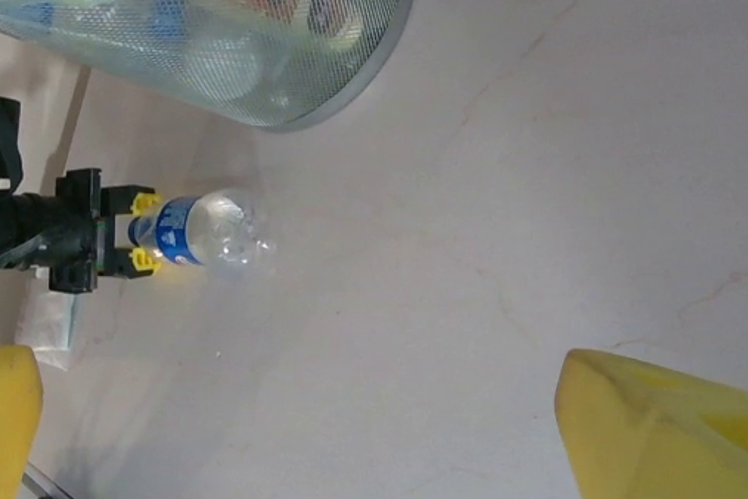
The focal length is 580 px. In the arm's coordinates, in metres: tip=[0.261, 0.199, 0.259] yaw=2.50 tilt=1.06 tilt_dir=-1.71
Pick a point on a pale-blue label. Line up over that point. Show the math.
Pale-blue label: at (173, 217)
Where the gripper would land: (647, 401)
Error right in the image ≈ -0.288 m
Error up in the image ≈ 0.135 m
Image right, in the arm's axes = (cos(yaw), sin(yaw)) = (cos(2.50), sin(2.50)) = (-0.801, 0.598)
Image up, in the arm's axes = (-sin(yaw), cos(yaw)) = (-0.598, -0.801)
Move = error right · image right + error up · image up = -0.288 · (-0.801, 0.598) + 0.135 · (-0.598, -0.801) = (0.150, -0.280) m
Goal = tip + move = (0.261, 0.199) + (0.150, -0.280) = (0.411, -0.081) m
Length of the move = √(0.150² + (-0.280)²) = 0.318 m
Lined up before moving (within 0.02 m)? 0.318 ≥ 0.02, so no
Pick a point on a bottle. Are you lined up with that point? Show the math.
Bottle: at (213, 229)
Where the gripper would land: (647, 401)
Error right in the image ≈ -0.261 m
Error up in the image ≈ 0.124 m
Image right, in the arm's axes = (cos(yaw), sin(yaw)) = (cos(2.50), sin(2.50)) = (-0.801, 0.598)
Image up, in the arm's axes = (-sin(yaw), cos(yaw)) = (-0.598, -0.801)
Move = error right · image right + error up · image up = -0.261 · (-0.801, 0.598) + 0.124 · (-0.598, -0.801) = (0.135, -0.255) m
Goal = tip + move = (0.261, 0.199) + (0.135, -0.255) = (0.396, -0.056) m
Length of the move = √(0.135² + (-0.255)²) = 0.289 m
Lined up (within 0.02 m)? 0.289 ≥ 0.02, so no
